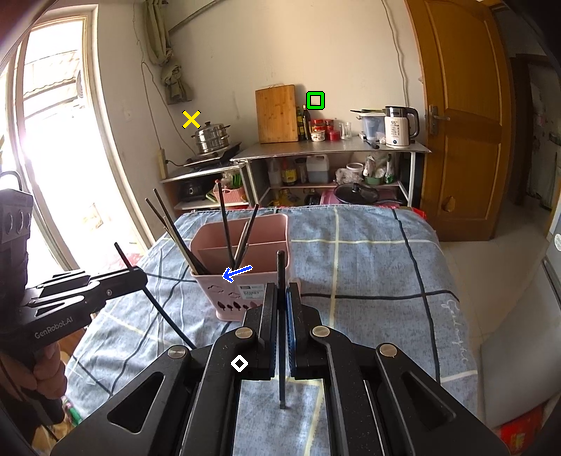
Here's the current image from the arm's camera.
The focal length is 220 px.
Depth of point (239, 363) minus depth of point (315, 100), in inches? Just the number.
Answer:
-49.6
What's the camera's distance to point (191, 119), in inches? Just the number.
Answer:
62.9
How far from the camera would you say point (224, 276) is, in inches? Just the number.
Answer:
11.2
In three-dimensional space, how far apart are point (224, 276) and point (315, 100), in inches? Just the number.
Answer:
59.3
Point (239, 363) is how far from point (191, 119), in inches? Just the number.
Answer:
79.2
